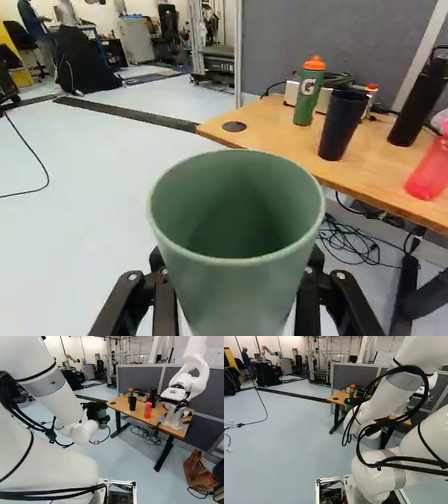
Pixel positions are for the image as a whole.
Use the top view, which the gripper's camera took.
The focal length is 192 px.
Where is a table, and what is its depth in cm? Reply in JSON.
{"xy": [275, 134], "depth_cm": 65.9}
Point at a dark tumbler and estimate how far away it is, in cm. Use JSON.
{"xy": [343, 124], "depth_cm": 46.4}
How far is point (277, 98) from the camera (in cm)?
96.4
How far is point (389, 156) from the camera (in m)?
0.555
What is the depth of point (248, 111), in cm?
83.3
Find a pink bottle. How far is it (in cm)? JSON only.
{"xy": [444, 159], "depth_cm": 36.6}
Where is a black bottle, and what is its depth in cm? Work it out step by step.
Pixel: (424, 95)
Opposite edges: (412, 88), (436, 101)
Size in pixels = √((436 - 412)² + (101 - 88)²) = 27 px
Real size ≈ 6.9 cm
Distance from the camera = focal length · real size / size in pixels = 192 · 6.9 / 27 = 49.1 cm
